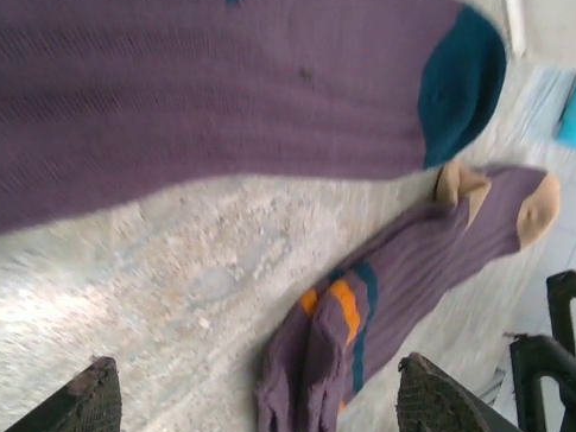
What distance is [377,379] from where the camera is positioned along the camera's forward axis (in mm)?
318

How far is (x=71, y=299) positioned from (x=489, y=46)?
18.9cm

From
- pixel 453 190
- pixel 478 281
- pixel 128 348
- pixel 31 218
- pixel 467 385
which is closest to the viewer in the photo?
pixel 31 218

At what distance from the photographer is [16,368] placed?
0.118 metres

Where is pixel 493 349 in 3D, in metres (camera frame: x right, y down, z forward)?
(0.252, 0.164, 0.585)

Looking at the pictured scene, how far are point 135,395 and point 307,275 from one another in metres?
0.090

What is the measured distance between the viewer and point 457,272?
34.2 centimetres

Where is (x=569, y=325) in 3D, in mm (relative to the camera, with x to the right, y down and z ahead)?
(152, 60, 261)

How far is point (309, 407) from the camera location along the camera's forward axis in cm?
19.8

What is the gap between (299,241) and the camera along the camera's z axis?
7.85 inches

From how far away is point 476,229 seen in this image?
0.337 meters

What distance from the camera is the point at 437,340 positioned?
393mm

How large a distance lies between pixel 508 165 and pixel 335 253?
0.233 m

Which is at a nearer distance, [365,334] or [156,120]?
[156,120]

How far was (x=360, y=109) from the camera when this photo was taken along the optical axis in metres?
0.181

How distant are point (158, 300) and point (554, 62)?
0.294 meters

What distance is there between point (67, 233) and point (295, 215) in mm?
95

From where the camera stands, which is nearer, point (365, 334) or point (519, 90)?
point (365, 334)

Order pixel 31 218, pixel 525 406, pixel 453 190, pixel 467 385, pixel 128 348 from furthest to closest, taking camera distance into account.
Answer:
1. pixel 467 385
2. pixel 453 190
3. pixel 525 406
4. pixel 128 348
5. pixel 31 218

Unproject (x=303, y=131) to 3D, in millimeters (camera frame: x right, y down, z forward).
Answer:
(5, -29, 159)

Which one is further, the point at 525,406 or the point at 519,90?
the point at 519,90

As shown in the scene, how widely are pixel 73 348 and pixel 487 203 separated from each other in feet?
0.967

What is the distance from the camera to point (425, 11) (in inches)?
7.46
